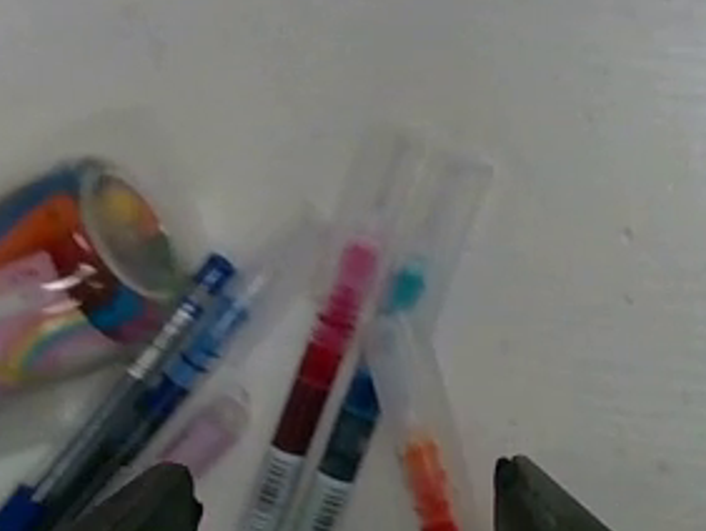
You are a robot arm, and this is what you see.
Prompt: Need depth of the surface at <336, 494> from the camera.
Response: 0.232 m.

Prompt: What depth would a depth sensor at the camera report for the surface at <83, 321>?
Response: Estimated at 0.220 m.

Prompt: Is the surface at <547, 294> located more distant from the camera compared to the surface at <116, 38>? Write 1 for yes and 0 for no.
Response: 0

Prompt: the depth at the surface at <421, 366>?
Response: Maybe 0.233 m.

